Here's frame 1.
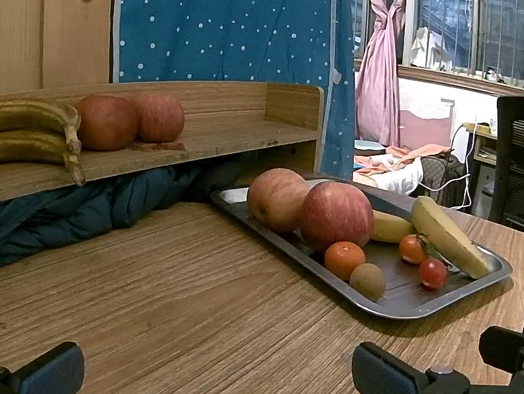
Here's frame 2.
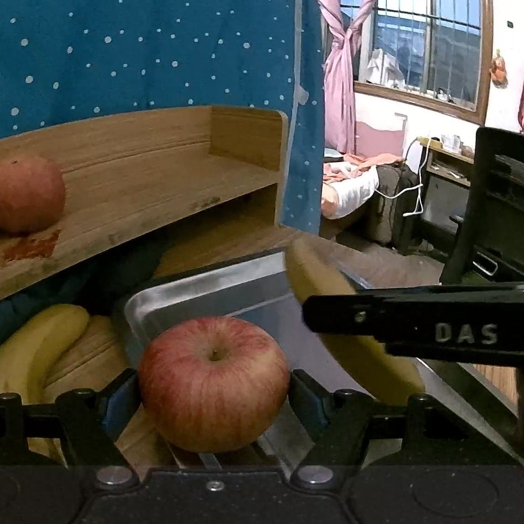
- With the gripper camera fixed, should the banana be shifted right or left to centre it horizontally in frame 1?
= right
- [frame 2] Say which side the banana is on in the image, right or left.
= right
